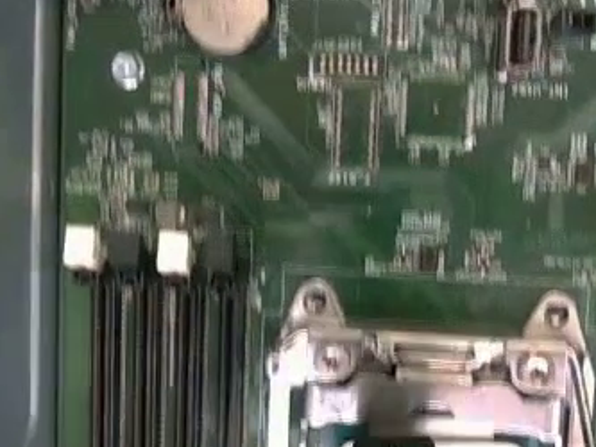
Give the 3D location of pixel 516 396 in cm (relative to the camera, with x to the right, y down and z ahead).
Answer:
(5.0, 4.0, 16.1)

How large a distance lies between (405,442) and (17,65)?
0.387 feet

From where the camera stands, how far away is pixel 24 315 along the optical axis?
17.0cm

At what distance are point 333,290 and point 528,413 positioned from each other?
0.175ft

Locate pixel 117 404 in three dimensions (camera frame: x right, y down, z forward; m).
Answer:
(-0.044, 0.044, 0.179)

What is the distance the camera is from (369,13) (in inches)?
6.39

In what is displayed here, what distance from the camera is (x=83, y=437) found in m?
0.18

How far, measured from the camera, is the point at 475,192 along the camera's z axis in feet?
0.54

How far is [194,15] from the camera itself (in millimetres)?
162

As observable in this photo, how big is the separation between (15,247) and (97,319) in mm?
26

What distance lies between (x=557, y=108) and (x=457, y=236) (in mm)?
38

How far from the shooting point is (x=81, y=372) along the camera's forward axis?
0.18 metres

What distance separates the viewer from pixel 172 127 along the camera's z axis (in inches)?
6.74

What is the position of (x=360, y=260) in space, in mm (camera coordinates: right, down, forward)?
(15, 9, 169)

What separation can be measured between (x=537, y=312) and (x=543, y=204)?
0.03 meters

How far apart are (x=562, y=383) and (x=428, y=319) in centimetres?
3.4

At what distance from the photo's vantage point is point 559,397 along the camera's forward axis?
0.528 ft

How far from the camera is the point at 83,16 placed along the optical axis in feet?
0.56
